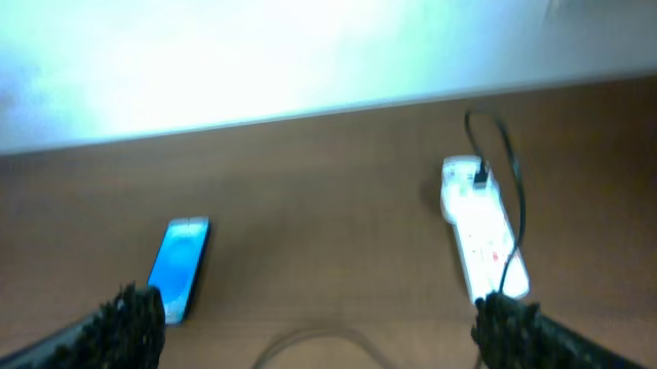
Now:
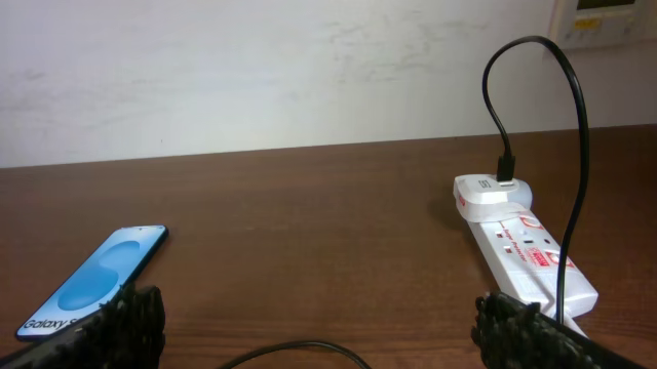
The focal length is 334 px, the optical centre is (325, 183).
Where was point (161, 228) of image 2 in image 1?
[205, 223]
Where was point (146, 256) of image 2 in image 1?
[201, 253]
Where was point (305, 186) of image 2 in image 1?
[315, 168]
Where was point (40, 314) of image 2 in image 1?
hidden
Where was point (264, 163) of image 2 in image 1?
[274, 138]
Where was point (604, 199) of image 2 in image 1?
[569, 179]
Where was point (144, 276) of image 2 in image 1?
[203, 271]
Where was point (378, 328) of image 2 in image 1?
[377, 311]
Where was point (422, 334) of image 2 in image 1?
[407, 315]
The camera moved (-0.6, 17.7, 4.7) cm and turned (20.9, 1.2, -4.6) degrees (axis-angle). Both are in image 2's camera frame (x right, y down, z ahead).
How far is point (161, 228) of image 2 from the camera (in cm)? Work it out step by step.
In image 1: (205, 223)
Lens distortion: small
With the camera's turn undone = (205, 223) rotated by (-20.9, -1.2, 4.6) degrees = (174, 347)
Shift in y = 347 − 228 = 119 px
Pixels from centre = 347 − 183 = 164 px
Depth = (focal length × move down − pixels from centre × move ahead) ÷ shift = (334 × 17.7 − 164 × 4.7) ÷ 119 = (5911.8 − 770.8) ÷ 119 = 5141 ÷ 119 = 43.2 cm
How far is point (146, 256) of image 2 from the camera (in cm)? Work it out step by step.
In image 1: (201, 253)
Lens distortion: small
With the camera's turn undone = (201, 253) rotated by (-20.9, -1.2, 4.6) degrees = (161, 386)
Shift in y = 386 − 256 = 130 px
Pixels from centre = 386 − 183 = 203 px
Depth = (focal length × move down − pixels from centre × move ahead) ÷ shift = (334 × 17.7 − 203 × 4.7) ÷ 130 = (5911.8 − 954.1) ÷ 130 = 4957.7 ÷ 130 = 38.1 cm
